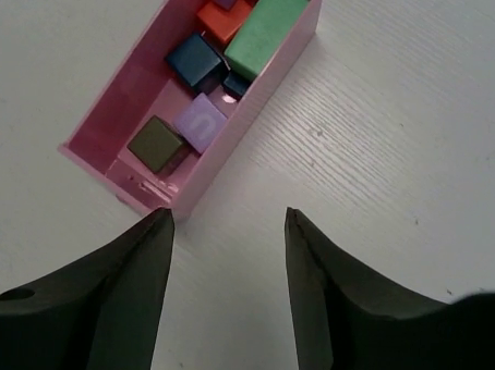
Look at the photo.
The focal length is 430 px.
Is the gripper pointing at the green block located at [281, 4] tightly enough, meaning within 2 in?
Answer: Yes.
For alignment with the dark blue block located at [196, 62], what lateral step should the arm take? In inches, please.
Answer: Left: 1.1 in.
L/R offset to the orange block located at [222, 23] from the tips? In inches, please.
Answer: Left: 0.4 in.
Follow the gripper's pointing line: does it get within 2 in of the pink tray located at [143, 89]?
Answer: No.
Ignoring left-right and up-down, how far ahead of the fingers along the gripper's axis is the dark blue block located at [196, 62]? In inches, please.
Answer: 6.0 in.
